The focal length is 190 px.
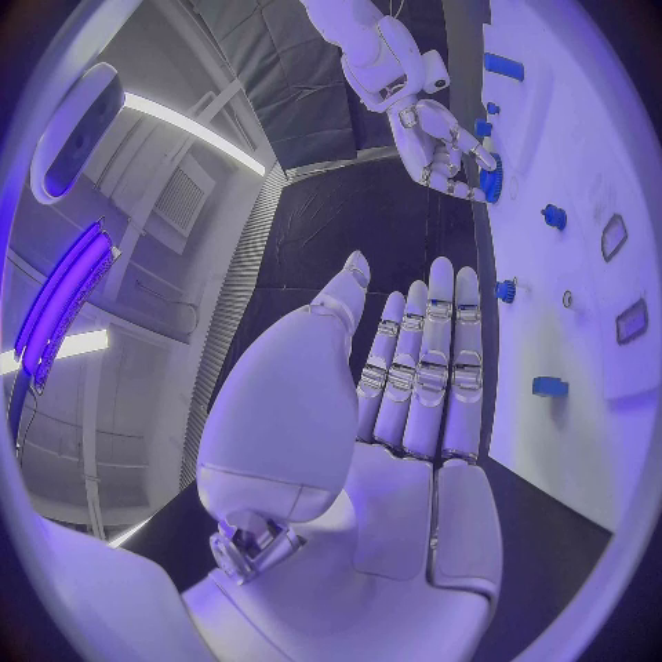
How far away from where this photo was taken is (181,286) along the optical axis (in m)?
1.364

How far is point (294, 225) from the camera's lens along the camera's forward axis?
1.124 metres

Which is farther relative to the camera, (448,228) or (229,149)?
(229,149)

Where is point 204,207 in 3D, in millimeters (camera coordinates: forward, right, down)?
(1493, -1355, -1065)

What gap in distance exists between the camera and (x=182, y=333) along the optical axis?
4.422ft

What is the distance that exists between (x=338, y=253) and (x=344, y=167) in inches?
23.57

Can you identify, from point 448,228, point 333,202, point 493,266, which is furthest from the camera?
point 333,202

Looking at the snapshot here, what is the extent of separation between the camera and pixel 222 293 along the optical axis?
1.358m

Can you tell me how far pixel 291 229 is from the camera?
1125 millimetres

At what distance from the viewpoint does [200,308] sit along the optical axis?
1397 mm

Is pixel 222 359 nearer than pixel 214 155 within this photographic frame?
Yes

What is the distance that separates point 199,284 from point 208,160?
3.759 feet

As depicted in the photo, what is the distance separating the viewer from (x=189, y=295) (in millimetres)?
1388

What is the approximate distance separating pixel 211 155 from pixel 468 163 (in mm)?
2331

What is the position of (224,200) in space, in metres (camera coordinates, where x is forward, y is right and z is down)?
(1.643, -1.222, -1.189)

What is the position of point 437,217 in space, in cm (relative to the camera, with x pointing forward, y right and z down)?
(68.8, 45.9, -41.8)

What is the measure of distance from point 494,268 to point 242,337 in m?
1.213

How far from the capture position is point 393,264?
74.9 cm

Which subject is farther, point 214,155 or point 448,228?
point 214,155

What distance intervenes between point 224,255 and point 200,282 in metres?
0.301

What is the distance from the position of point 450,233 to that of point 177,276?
6.849 feet

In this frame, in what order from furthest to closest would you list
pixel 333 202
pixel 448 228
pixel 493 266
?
pixel 333 202, pixel 448 228, pixel 493 266

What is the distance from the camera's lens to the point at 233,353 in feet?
3.550
